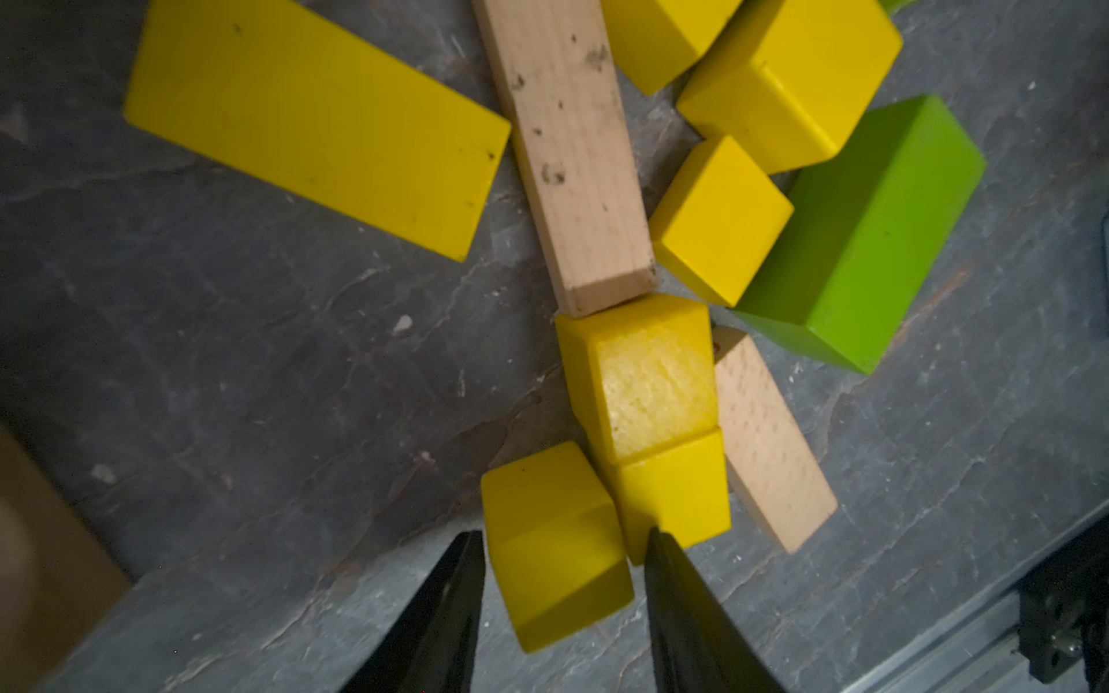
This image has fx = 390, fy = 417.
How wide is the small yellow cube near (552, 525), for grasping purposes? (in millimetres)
30 millimetres
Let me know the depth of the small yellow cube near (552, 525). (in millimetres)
86 millimetres
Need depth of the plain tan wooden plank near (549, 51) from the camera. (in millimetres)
81 millimetres
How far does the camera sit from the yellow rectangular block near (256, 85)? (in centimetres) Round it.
7 centimetres
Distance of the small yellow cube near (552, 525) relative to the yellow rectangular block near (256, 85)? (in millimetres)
100 millimetres
